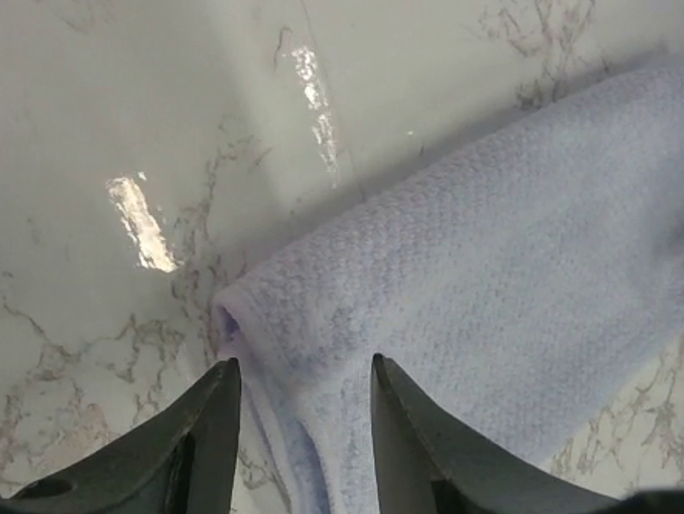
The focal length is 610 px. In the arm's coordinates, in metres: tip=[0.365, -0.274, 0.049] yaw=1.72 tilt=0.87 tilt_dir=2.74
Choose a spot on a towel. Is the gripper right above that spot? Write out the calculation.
Towel: at (539, 260)
Spot straight below the gripper: (279, 362)
Offset right in the image ≈ 0.114 m
Offset up in the image ≈ 0.019 m
Image right, in the arm's axes = (cos(yaw), sin(yaw)) = (cos(1.72), sin(1.72)) = (-0.149, 0.989)
Image up, in the arm's axes = (-sin(yaw), cos(yaw)) = (-0.989, -0.149)
Move = offset right × image right + offset up × image up = 0.114 × (-0.149, 0.989) + 0.019 × (-0.989, -0.149) = (-0.036, 0.110) m
Target = tip + move = (0.365, -0.274) + (-0.036, 0.110) = (0.329, -0.164) m
Length of the move = √((-0.036)² + 0.110²) = 0.116 m
Lined up (within 0.02 m)? 0.116 ≥ 0.02, so no
